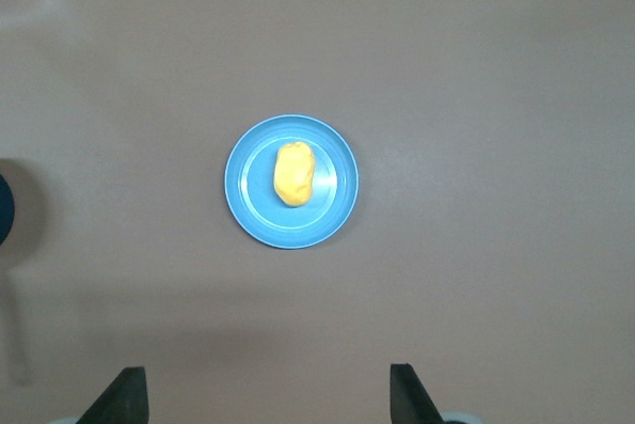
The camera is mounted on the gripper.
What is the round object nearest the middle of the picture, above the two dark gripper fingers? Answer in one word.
Plate
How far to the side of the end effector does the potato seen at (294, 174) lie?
Right by 1.2 cm.
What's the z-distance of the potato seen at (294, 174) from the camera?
57.7 cm.
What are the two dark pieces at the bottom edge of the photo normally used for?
They are gripper fingers, used for grasping and holding objects.
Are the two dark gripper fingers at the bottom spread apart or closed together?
They are spread apart, with a wide gap between them.
